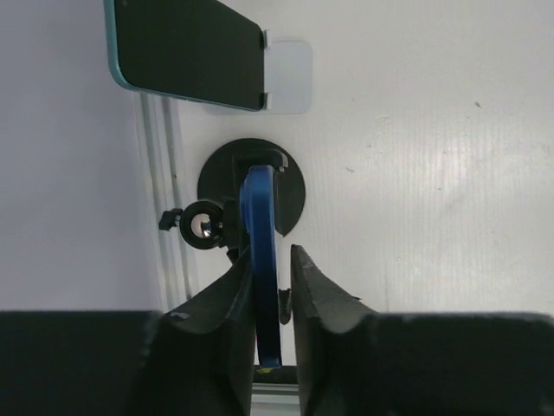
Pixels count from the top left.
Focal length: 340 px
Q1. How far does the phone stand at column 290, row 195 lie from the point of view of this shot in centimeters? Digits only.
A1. 34.0

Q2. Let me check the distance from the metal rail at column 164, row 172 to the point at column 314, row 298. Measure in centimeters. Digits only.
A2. 32.1

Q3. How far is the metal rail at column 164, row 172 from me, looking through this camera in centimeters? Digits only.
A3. 37.1

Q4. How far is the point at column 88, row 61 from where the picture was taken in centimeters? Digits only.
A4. 34.3

